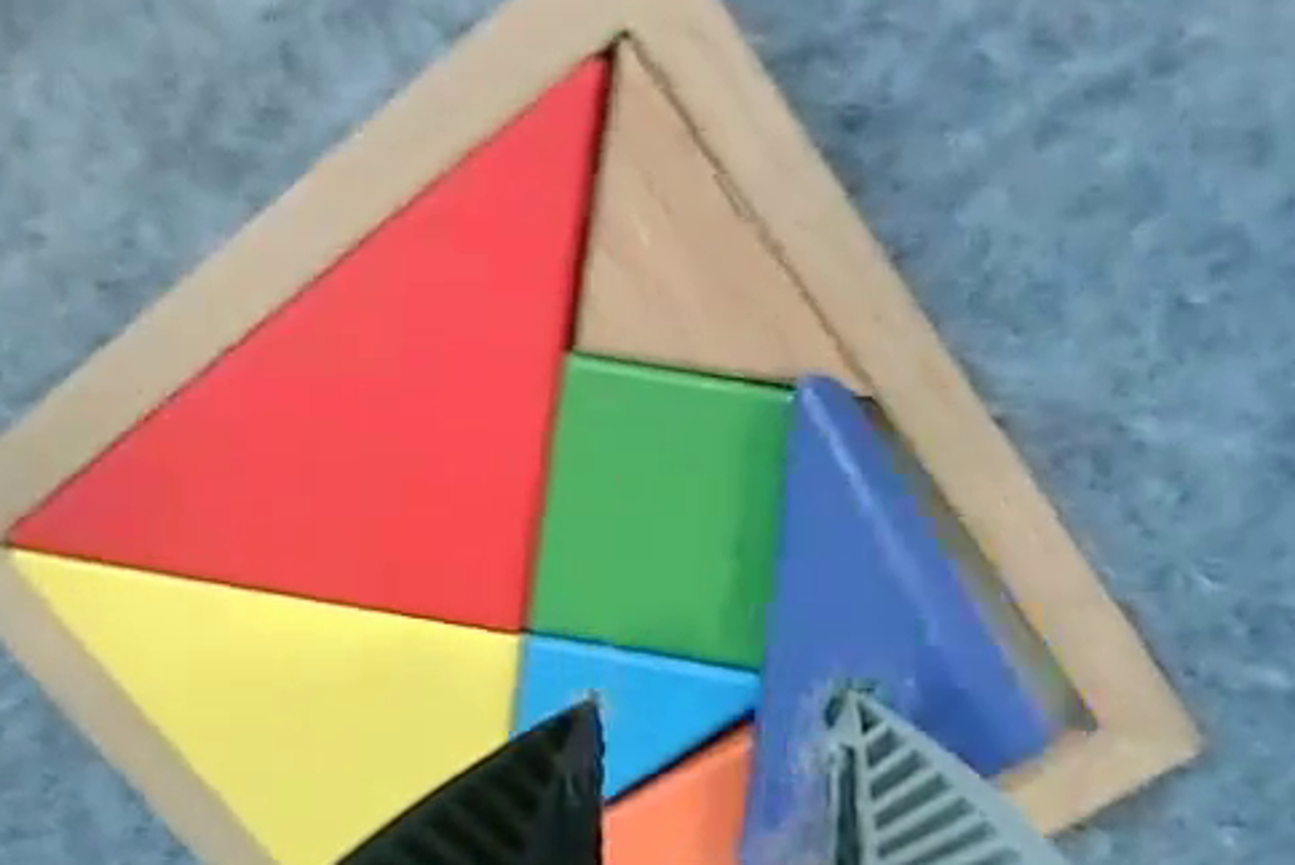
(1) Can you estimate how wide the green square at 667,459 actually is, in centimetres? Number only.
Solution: 2.9
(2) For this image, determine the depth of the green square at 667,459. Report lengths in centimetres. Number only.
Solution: 14.7
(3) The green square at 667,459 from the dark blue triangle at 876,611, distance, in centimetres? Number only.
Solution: 3.1
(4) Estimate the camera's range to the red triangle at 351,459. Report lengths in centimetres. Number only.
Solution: 15.0
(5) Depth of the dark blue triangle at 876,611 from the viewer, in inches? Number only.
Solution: 5.7
